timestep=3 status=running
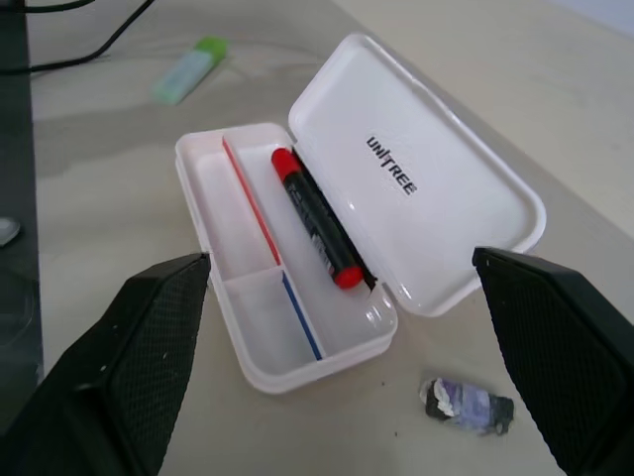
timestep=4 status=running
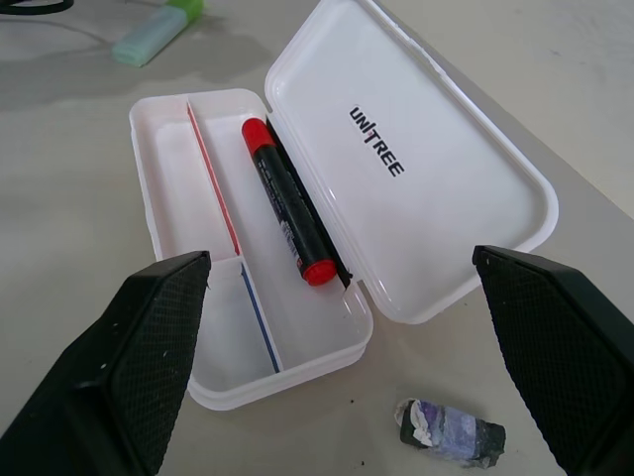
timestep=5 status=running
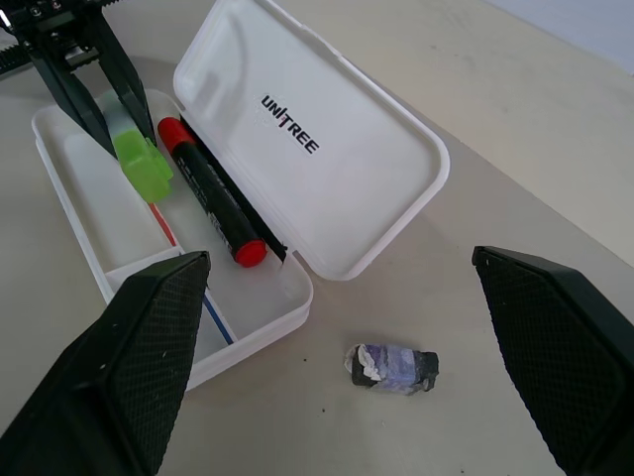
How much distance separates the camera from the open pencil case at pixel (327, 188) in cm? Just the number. 19.3
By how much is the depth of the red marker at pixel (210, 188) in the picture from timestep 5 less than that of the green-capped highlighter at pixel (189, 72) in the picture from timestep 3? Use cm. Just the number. 16.3
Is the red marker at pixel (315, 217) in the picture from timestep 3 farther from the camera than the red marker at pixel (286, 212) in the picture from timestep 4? yep
